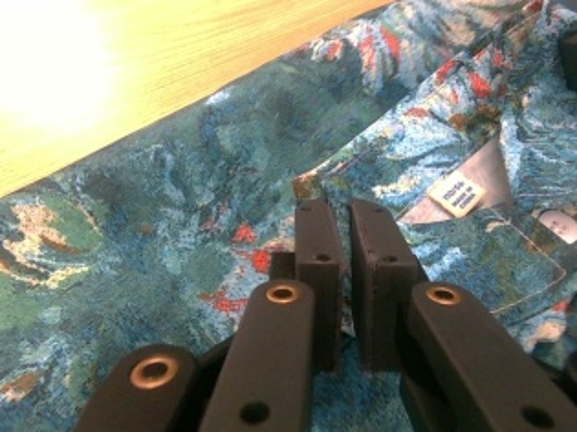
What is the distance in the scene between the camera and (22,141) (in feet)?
0.562

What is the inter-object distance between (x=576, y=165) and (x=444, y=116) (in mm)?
49

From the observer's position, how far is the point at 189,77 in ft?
0.648

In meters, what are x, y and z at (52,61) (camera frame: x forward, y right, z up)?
(0.201, -0.118, 0.077)

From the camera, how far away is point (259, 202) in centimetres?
14.7

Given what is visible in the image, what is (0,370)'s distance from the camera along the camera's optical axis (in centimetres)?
10.2

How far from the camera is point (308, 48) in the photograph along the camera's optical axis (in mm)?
166

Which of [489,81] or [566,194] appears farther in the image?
[489,81]

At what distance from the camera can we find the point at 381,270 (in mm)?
76

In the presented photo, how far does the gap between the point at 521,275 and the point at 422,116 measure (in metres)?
0.073

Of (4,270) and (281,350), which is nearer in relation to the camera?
(281,350)

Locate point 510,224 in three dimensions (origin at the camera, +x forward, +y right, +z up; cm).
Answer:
(11.8, 6.8, -0.3)

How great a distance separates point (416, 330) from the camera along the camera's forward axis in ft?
0.222

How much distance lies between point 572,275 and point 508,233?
0.021m

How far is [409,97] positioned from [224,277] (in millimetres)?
101

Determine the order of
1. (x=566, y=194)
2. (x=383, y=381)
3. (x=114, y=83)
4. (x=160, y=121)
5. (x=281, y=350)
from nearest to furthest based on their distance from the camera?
(x=281, y=350) → (x=383, y=381) → (x=566, y=194) → (x=160, y=121) → (x=114, y=83)

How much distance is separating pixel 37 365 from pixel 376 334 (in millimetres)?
88

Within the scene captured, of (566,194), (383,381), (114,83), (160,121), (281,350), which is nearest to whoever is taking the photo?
(281,350)

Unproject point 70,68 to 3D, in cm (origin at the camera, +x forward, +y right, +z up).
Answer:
(19.8, -10.7, 7.3)

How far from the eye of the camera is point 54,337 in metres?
0.109

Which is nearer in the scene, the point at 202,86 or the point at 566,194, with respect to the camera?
the point at 566,194

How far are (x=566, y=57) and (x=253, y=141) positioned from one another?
0.111 metres

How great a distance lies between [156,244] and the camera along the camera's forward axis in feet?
0.434
